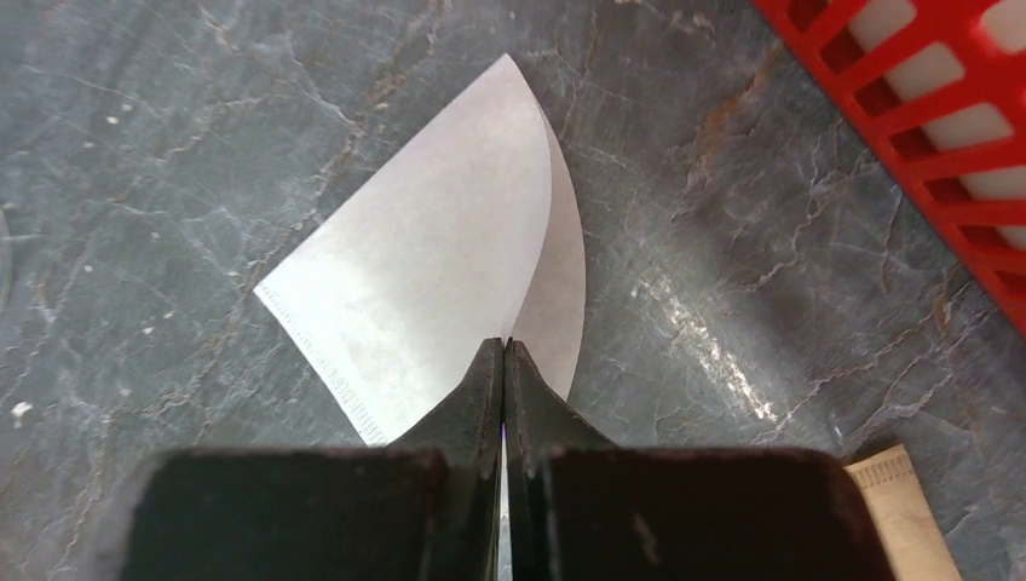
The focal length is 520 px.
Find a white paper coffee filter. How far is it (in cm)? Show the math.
Position in the image: (436, 230)
Edges: (324, 381), (575, 197)
Apparent size = √((575 − 324)² + (381 − 197)²) = 311 px
Actual size ≈ 10.7 cm
Depth = focal length × actual size ÷ apparent size = 520 × 10.7 ÷ 311 = 17.9 cm
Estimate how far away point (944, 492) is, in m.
0.16
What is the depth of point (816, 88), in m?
0.16
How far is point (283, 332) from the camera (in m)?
0.18
